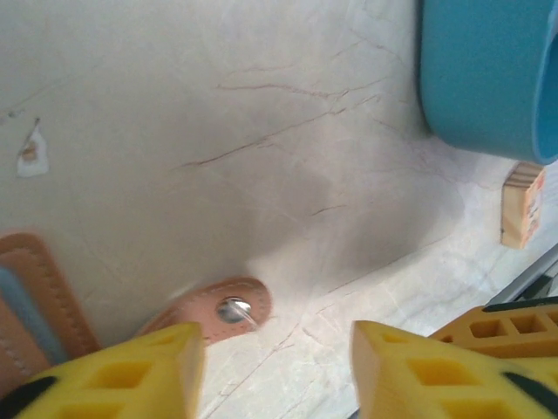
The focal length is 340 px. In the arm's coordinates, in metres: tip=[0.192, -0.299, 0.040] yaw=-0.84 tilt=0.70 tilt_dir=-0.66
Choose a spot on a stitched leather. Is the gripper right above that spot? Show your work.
Stitched leather: pixel (196, 305)
Spot straight below the gripper: (229, 301)
Gap right in the picture ~ -0.011 m
Gap up in the picture ~ 0.003 m
Picture right, in the arm's axes = (cos(yaw), sin(yaw)) = (cos(-0.84), sin(-0.84)) = (0.667, -0.745)
Picture up, in the arm's axes = (-sin(yaw), cos(yaw)) = (0.745, 0.667)
Move = gap right * picture right + gap up * picture up = -0.011 * (0.667, -0.745) + 0.003 * (0.745, 0.667) = (-0.005, 0.010) m
Target = tip + move = (0.192, -0.299) + (-0.005, 0.010) = (0.187, -0.289) m
Distance to move = sqrt((-0.005)**2 + 0.010**2) = 0.011 m
Lined up (within 0.02 m)? 0.011 < 0.02, so yes
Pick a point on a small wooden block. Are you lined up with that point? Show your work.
Small wooden block: pixel (521, 191)
Spot straight below the gripper: (229, 301)
Gap right in the picture ~ 0.215 m
Gap up in the picture ~ 0.000 m
Picture right, in the arm's axes = (cos(yaw), sin(yaw)) = (cos(-0.84), sin(-0.84)) = (0.667, -0.745)
Picture up, in the arm's axes = (-sin(yaw), cos(yaw)) = (0.745, 0.667)
Move = gap right * picture right + gap up * picture up = 0.215 * (0.667, -0.745) + 0.000 * (0.745, 0.667) = (0.143, -0.160) m
Target = tip + move = (0.192, -0.299) + (0.143, -0.160) = (0.335, -0.459) m
Distance to move = sqrt(0.143**2 + (-0.160)**2) = 0.215 m
Lined up (within 0.02 m)? 0.215 >= 0.02, so no
